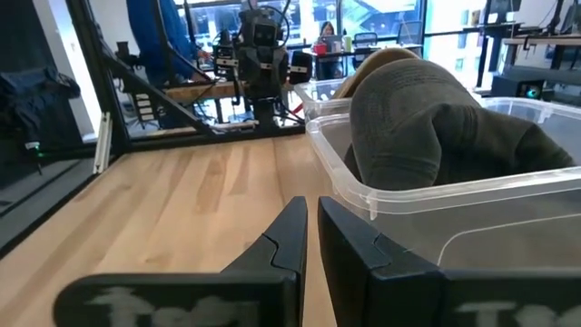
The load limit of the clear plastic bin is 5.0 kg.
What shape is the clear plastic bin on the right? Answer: Rectangular with rounded corners
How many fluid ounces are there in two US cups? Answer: Two US cups contain 16 US fluid ounces.
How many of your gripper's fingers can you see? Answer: Two
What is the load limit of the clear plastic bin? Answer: 5.0 kg
The dark grey hat at [427, 127] is how far from the camera? Answer in a sentence. Answer: The camera is separated from the dark grey hat at [427, 127] by 23.5 cm.
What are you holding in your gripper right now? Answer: Nothing
